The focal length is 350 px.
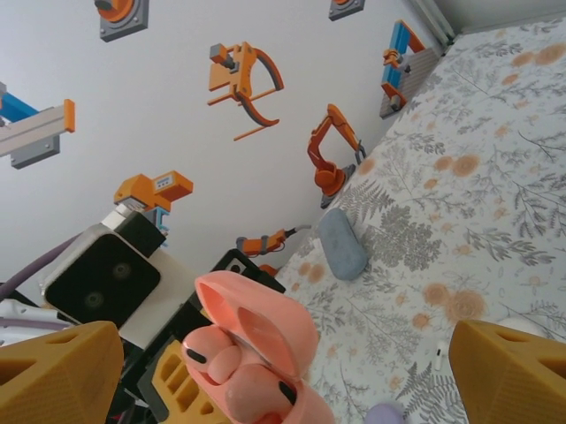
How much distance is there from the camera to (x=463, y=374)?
0.290ft

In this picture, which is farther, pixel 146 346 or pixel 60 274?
pixel 146 346

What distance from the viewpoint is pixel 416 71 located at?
0.792 metres

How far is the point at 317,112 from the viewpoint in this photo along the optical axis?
0.744 meters

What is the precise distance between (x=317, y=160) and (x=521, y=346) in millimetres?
718

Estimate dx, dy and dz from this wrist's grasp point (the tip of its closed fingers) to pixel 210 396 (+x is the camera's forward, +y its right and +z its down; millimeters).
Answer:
(22, -25, 28)

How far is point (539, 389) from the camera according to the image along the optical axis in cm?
6.3

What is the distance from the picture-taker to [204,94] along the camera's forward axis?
2.157 feet

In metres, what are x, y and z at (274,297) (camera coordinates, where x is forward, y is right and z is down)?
(0.103, -0.003, 0.025)

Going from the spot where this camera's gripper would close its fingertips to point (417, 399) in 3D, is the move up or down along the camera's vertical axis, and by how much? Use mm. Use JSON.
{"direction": "down", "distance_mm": 177}

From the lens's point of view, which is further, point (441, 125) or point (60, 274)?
point (441, 125)

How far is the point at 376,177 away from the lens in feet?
2.177

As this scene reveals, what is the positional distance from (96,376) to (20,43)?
2.161 feet

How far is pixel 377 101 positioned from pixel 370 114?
0.032 metres

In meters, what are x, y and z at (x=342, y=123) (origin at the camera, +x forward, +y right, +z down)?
(0.770, 0.130, -0.195)

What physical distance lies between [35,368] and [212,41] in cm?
66.5

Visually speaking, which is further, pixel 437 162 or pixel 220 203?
pixel 220 203

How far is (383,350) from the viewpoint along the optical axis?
45.4 cm

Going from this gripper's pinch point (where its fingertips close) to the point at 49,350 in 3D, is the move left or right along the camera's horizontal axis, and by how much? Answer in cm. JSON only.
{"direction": "left", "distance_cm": 5.1}

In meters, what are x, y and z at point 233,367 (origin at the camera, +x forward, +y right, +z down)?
(0.113, -0.017, 0.051)

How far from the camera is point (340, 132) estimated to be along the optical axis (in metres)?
0.775

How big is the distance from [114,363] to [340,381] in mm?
449

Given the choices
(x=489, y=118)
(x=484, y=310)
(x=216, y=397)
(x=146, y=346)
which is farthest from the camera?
(x=489, y=118)

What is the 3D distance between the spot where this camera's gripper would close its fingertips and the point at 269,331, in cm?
1.0

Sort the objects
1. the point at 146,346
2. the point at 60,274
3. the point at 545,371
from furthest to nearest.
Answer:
the point at 146,346 → the point at 60,274 → the point at 545,371

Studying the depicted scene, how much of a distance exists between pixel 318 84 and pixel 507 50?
0.336 m

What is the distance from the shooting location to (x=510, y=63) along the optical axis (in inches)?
22.04
